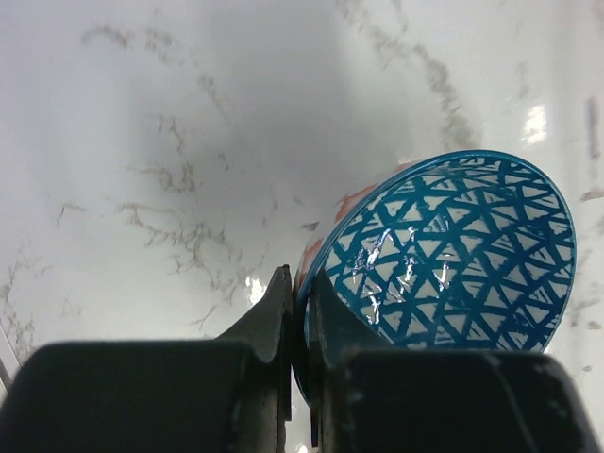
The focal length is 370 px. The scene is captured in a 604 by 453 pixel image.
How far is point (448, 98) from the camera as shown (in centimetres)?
19.6

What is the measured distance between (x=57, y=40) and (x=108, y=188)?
0.069 metres

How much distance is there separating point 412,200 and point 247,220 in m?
0.086

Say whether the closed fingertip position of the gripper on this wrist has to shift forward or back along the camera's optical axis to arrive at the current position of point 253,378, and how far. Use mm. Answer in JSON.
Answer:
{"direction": "back", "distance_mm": 104}

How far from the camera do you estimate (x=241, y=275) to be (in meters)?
0.204

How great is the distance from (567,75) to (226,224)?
0.203 metres

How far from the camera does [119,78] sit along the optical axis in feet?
0.563

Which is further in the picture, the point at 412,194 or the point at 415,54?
the point at 415,54

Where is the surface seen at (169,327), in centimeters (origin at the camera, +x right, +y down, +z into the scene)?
(-7.7, 5.6, 20.6)

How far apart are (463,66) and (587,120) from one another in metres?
0.083

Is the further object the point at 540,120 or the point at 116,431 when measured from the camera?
the point at 540,120

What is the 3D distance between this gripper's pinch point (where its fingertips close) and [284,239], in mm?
56

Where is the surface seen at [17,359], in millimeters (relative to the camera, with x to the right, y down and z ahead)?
(-157, 71, 198)

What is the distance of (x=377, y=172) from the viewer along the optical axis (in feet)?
0.657

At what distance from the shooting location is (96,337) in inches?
7.92

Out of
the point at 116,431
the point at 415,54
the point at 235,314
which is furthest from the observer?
the point at 235,314

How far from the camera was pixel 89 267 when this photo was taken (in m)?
0.191

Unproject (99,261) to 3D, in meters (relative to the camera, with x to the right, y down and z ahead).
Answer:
(-0.108, 0.018, 0.191)

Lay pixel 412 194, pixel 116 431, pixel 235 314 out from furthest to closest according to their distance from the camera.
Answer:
1. pixel 235 314
2. pixel 412 194
3. pixel 116 431

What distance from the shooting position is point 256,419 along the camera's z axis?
4.9 centimetres

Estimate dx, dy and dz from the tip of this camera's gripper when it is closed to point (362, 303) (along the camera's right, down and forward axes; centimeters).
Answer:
(2.7, 1.6, 2.1)

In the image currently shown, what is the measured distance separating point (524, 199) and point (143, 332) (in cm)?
19.9

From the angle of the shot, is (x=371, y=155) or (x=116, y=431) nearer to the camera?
(x=116, y=431)

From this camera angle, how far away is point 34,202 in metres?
0.180

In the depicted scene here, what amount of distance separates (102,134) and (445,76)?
17.5 centimetres

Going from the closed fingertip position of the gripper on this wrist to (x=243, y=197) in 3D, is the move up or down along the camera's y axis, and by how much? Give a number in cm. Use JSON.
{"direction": "up", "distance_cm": 3.4}

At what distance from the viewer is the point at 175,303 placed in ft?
0.665
